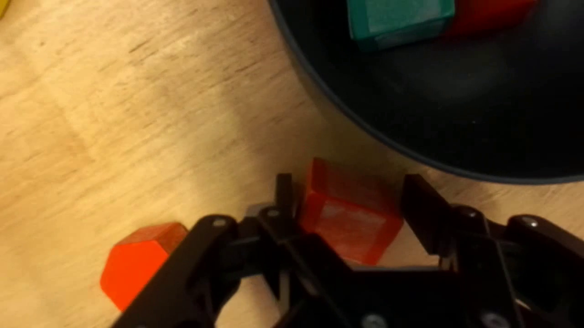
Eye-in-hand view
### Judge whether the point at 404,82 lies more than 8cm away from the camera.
yes

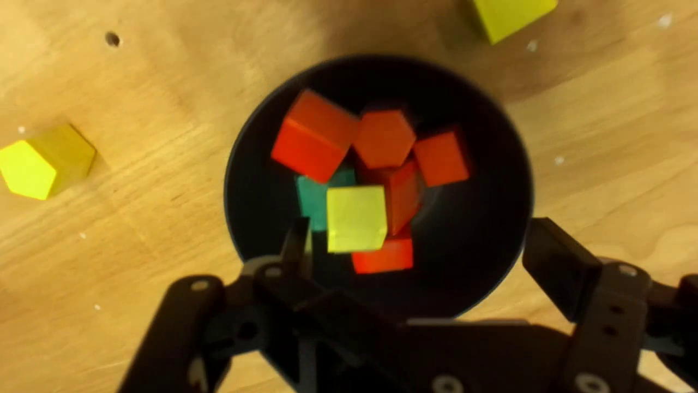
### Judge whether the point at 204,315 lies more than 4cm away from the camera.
yes

